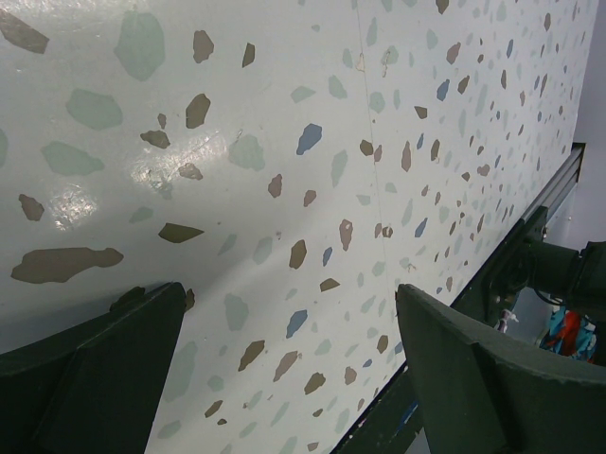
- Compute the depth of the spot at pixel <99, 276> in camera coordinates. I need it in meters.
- approximately 0.128 m
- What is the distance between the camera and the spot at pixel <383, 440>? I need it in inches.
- approximately 13.2 in
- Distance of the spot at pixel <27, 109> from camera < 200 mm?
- yes
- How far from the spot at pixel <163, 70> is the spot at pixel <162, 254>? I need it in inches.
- approximately 2.6 in
